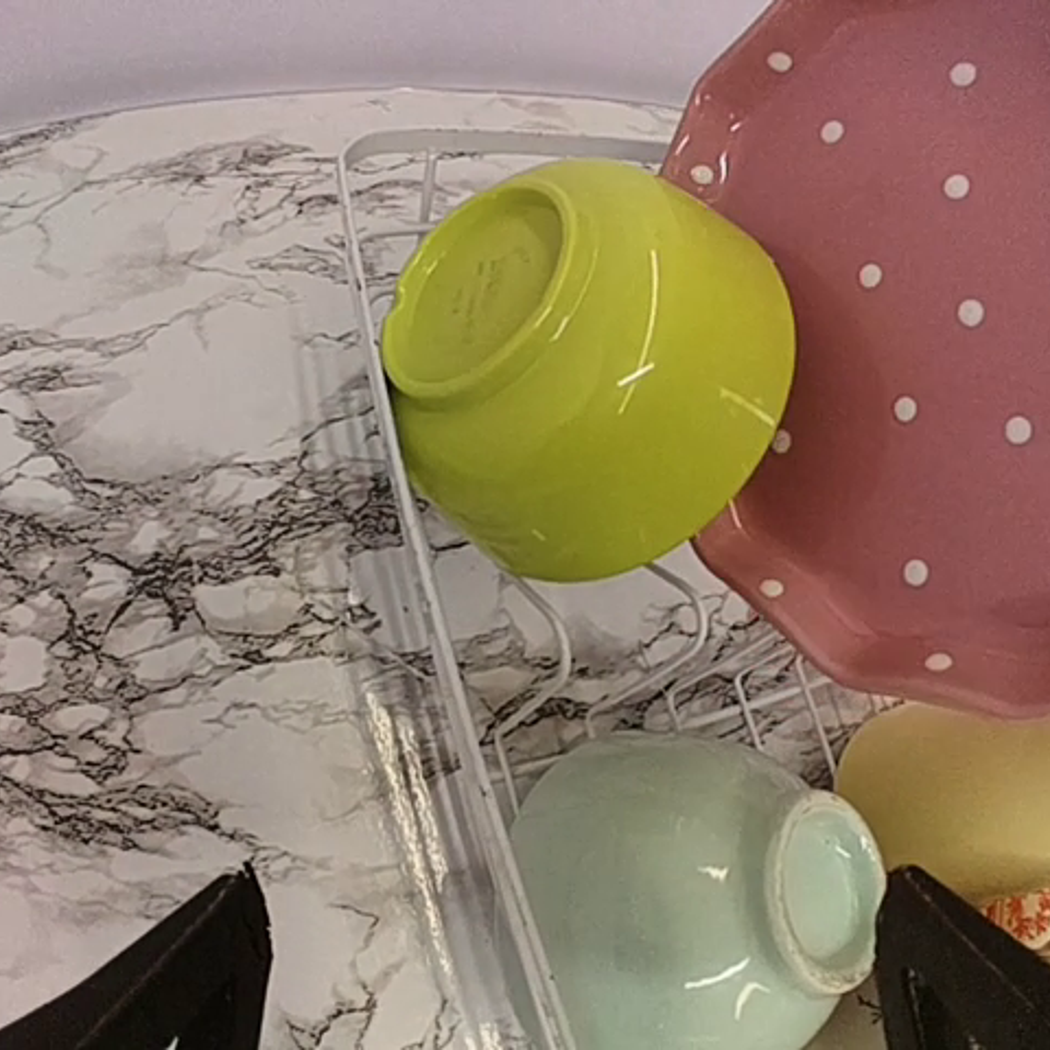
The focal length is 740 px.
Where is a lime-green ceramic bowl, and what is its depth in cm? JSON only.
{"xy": [582, 372], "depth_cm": 14.6}
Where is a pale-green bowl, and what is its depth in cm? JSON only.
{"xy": [681, 897], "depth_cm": 15.2}
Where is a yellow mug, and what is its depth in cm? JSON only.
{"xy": [987, 799], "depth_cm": 18.4}
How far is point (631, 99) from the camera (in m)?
0.485
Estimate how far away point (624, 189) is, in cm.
15.6
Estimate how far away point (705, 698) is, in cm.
28.1
